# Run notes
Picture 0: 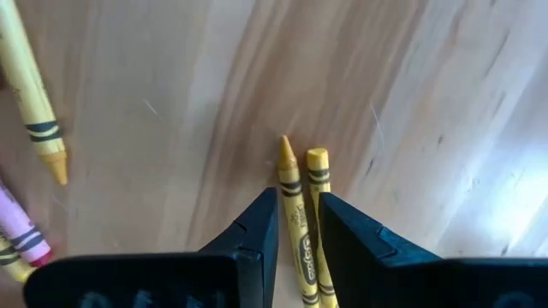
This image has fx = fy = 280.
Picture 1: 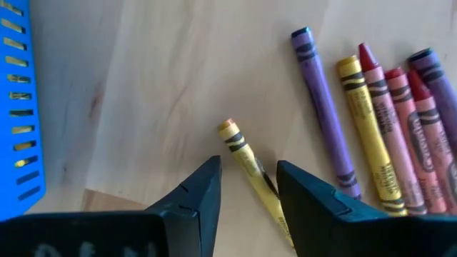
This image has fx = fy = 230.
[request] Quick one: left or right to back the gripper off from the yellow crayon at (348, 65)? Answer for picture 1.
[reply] left
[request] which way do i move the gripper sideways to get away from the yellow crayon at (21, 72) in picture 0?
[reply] right
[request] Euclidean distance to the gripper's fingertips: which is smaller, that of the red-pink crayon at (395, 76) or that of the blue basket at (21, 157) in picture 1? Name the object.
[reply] red-pink crayon
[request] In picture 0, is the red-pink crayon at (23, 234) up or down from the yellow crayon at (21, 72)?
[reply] down
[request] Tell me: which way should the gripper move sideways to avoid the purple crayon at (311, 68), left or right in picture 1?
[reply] left
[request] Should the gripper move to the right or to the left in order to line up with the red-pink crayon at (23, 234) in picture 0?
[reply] left
